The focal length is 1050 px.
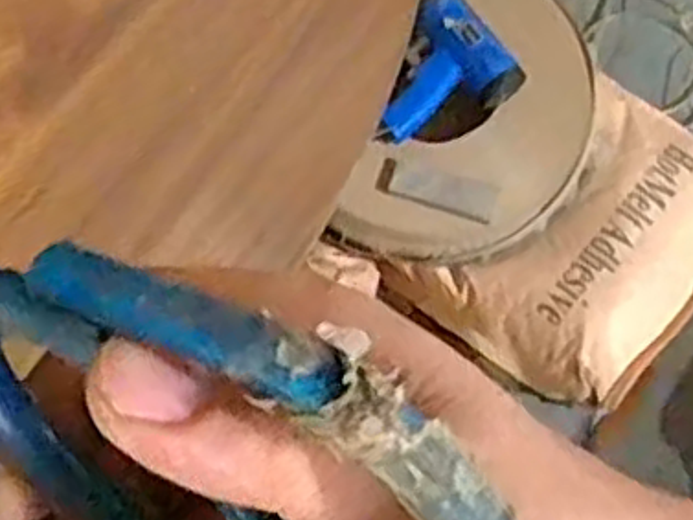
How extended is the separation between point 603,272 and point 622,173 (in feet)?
0.468

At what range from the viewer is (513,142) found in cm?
142.1

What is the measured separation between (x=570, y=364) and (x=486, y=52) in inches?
16.43

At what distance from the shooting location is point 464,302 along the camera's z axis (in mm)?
1426

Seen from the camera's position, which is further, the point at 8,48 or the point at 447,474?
the point at 8,48

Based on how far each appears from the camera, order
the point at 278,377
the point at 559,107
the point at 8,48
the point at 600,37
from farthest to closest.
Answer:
the point at 600,37 > the point at 559,107 > the point at 8,48 > the point at 278,377

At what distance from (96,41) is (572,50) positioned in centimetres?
114.4

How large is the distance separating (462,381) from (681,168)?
1.310 meters

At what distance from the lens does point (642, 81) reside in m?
1.723

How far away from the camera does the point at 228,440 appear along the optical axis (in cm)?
16.8

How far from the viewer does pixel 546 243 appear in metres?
1.387

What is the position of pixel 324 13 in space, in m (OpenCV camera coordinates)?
(-0.010, -0.106, 0.446)

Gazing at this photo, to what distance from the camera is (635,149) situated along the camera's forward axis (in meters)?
1.431

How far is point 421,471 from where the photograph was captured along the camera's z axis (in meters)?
0.159

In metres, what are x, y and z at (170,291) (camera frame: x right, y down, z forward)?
(-0.027, 0.005, 0.168)

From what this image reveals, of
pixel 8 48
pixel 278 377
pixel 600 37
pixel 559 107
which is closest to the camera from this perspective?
pixel 278 377

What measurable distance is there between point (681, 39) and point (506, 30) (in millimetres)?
501

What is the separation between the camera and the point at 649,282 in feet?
4.555

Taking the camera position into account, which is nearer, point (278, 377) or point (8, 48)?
point (278, 377)

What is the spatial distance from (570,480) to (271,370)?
0.085 m

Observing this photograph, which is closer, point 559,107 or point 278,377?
point 278,377

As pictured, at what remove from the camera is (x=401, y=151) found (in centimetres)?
129.6

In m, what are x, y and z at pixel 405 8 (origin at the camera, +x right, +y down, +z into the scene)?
(0.031, -0.132, 0.538)
